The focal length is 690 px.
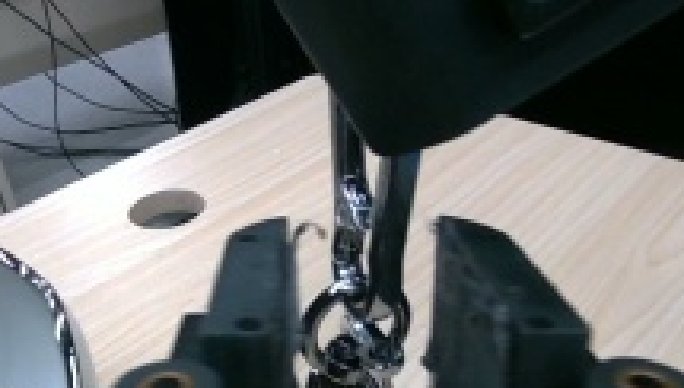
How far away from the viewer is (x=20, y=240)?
424 millimetres

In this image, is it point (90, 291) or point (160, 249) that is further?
point (160, 249)

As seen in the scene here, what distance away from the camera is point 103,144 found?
1919 millimetres

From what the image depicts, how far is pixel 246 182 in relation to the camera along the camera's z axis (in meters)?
0.483

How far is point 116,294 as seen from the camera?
374 millimetres

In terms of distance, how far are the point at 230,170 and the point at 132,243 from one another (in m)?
0.106

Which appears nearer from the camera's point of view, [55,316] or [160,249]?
[55,316]

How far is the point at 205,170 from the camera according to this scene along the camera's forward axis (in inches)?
19.73

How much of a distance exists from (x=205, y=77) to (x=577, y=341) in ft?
4.868

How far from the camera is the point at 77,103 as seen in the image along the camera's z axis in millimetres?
2125

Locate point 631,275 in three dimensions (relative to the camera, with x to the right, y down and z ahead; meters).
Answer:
(0.155, 0.044, 0.376)

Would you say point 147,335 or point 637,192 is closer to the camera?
point 147,335

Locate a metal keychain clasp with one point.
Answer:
(357,322)

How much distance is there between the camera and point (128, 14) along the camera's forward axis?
5.903 feet

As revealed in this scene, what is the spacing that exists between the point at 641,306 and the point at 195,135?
35.2 centimetres

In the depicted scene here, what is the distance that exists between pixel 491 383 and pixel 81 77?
2.377 meters

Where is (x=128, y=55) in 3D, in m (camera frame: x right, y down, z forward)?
(-0.736, -0.474, 2.365)

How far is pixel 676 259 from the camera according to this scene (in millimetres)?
387
